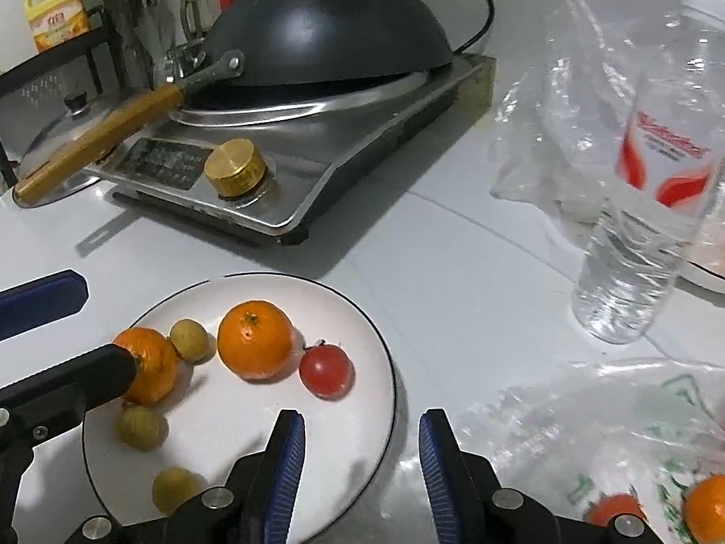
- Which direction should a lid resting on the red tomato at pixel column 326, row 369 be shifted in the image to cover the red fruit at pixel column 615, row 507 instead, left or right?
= right
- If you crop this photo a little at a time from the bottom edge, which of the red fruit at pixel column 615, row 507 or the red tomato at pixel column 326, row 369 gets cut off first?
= the red fruit
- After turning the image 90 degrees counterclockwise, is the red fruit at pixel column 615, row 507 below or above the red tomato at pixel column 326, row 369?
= above
